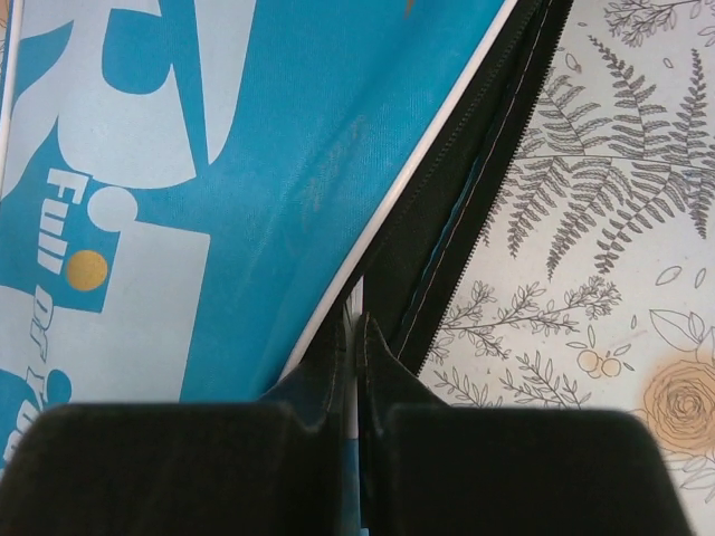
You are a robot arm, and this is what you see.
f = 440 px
Estimate depth: the spot at pixel 506,384.
a) 110 millimetres b) 188 millimetres
Answer: b
Estimate depth: the spot at pixel 49,66.
a) 66 millimetres b) 141 millimetres
Answer: b
Estimate depth: the spot at pixel 364,357.
a) 73 millimetres b) 153 millimetres c) 221 millimetres d) 106 millimetres
Answer: d
